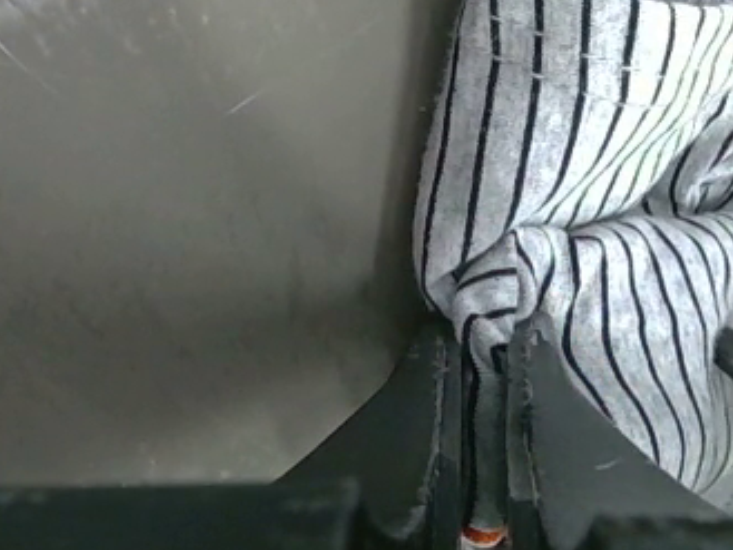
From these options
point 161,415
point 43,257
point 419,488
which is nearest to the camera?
point 419,488

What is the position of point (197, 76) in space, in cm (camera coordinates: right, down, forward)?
(-1.9, -2.2, 10.0)

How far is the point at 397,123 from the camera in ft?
0.407

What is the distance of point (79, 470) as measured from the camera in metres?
0.115

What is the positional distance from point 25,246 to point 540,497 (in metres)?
0.059

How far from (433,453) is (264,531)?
2.17 inches

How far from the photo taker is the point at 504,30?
11.8 centimetres

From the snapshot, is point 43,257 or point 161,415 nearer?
point 43,257

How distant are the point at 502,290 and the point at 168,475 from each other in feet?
0.179

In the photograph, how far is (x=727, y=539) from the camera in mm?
32

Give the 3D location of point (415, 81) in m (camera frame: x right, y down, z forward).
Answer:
(0.007, -0.028, 0.122)

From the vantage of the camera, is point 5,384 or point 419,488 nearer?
point 419,488

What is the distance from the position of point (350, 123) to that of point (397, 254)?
0.088 ft

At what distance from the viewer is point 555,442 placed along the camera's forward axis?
3.48 inches

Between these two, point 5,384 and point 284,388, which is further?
point 284,388

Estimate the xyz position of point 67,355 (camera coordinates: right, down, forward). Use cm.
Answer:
(-3.4, 0.9, 10.6)

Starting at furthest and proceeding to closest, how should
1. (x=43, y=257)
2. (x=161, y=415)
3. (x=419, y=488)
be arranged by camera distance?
(x=161, y=415), (x=43, y=257), (x=419, y=488)

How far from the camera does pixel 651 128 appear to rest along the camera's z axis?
0.442ft

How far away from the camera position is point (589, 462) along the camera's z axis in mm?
84

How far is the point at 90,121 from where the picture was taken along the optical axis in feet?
0.309

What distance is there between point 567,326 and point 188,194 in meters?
0.065

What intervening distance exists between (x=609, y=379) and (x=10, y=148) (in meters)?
0.098

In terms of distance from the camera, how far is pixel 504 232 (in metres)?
0.134
